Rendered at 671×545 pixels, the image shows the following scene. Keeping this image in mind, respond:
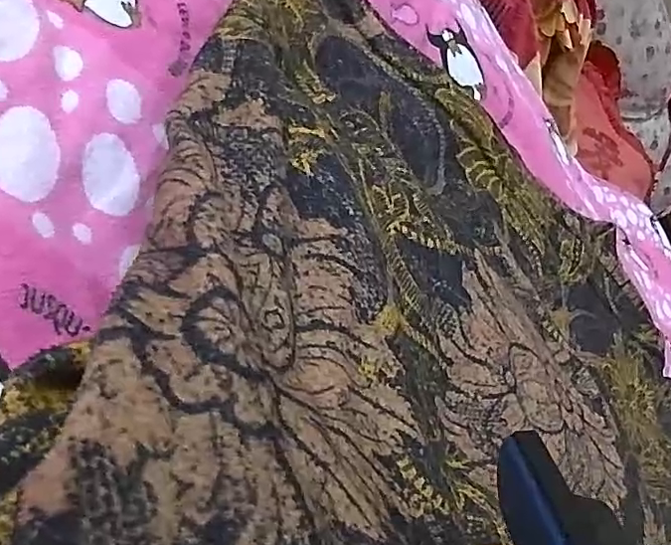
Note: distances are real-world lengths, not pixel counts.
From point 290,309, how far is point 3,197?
2.49 inches

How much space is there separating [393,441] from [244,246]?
5.2cm

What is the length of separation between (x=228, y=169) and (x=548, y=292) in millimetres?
214

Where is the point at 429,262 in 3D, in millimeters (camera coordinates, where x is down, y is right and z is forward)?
(-3, 31, 198)

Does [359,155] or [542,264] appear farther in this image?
[542,264]

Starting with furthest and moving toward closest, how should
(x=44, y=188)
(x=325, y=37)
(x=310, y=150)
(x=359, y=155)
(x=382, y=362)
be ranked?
(x=325, y=37) → (x=359, y=155) → (x=310, y=150) → (x=382, y=362) → (x=44, y=188)

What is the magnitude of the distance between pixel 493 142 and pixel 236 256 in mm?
217

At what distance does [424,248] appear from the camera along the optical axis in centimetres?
19.9

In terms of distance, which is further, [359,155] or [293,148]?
[359,155]

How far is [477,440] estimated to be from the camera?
0.17 m

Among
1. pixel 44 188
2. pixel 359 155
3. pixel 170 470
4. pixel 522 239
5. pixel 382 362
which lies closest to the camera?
pixel 170 470

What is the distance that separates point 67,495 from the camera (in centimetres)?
5.9

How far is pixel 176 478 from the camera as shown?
7.0 cm

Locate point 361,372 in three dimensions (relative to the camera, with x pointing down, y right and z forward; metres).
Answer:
(0.022, 0.006, 0.133)

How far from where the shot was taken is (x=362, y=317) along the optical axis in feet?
0.48

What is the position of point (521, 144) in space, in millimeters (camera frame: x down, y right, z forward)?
(-76, 110, 346)

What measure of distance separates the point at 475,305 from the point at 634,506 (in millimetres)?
169

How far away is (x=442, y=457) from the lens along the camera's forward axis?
147 mm

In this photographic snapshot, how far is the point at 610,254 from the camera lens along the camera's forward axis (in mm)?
369

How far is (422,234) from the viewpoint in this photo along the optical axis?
20.2cm

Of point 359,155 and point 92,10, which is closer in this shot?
point 92,10

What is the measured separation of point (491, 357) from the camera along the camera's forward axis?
0.20m
